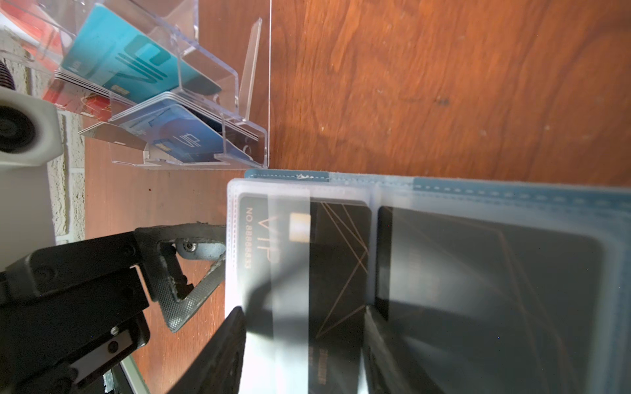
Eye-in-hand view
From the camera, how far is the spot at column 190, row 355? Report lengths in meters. 0.211
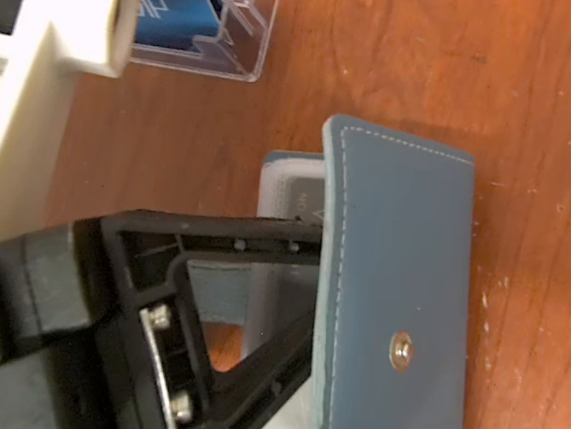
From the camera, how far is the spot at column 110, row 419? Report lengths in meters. 0.140
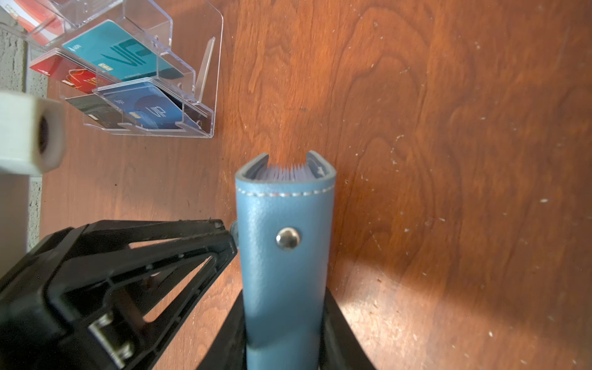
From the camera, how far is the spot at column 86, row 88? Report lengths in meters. 0.236
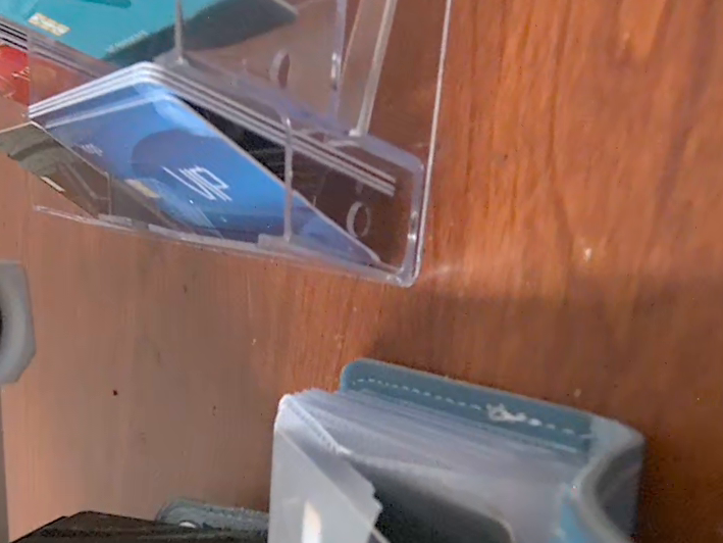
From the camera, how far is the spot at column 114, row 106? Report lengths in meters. 0.132
